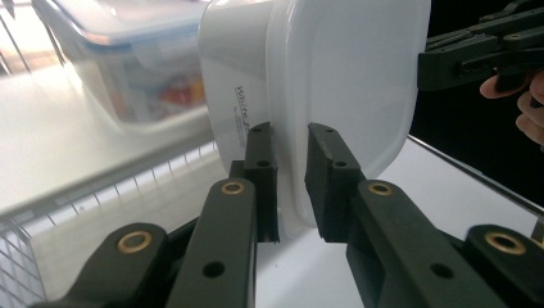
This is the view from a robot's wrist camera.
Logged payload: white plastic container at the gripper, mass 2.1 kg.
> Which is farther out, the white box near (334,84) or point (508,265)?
The white box near (334,84) is further.
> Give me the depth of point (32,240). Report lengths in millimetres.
Depth: 319 millimetres.
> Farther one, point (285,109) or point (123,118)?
It's point (123,118).
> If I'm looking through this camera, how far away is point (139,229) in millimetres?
Around 62 millimetres.
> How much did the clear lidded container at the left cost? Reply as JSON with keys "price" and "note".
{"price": null, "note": "can't tell the price from the photo"}
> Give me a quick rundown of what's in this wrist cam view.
A black gripper has its two fingers at a white plastic container with dark lettering on its side. Behind it on the left, a clear lidded container with colorful contents sits on a pale surface above a wire rack. Part of another black gripper and some human fingers show at the right edge.
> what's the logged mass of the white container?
2.1 kg
